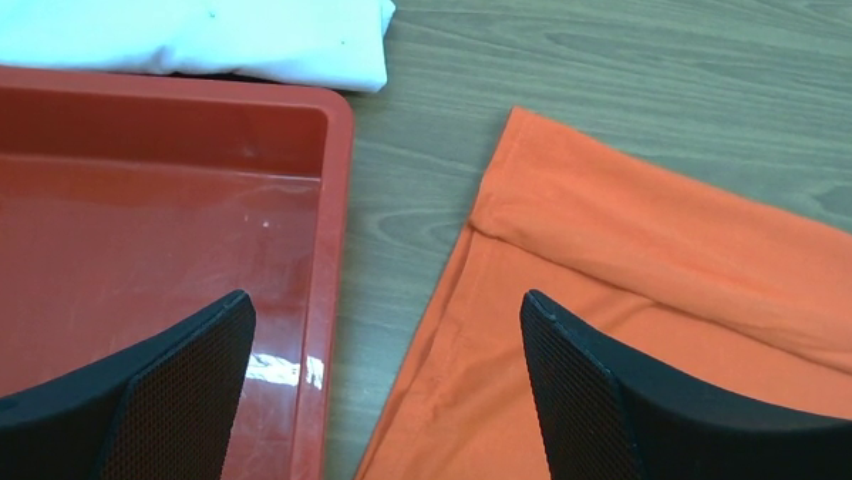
Q1. from the fingertips, is the orange cloth at (737,291) under 50 centimeters away
A1. Yes.

Q2. How far away does the rigid red plastic bin at (117,200) sit from the point where this was shot, in centimeters? Tell me briefly.
A2. The rigid red plastic bin at (117,200) sits about 34.6 centimeters away.

Q3. Is the rigid red plastic bin at (117,200) left or right of the gripper, and by how much, in centimeters? Tell me briefly.
A3. Just about 17.5 centimeters to the left.

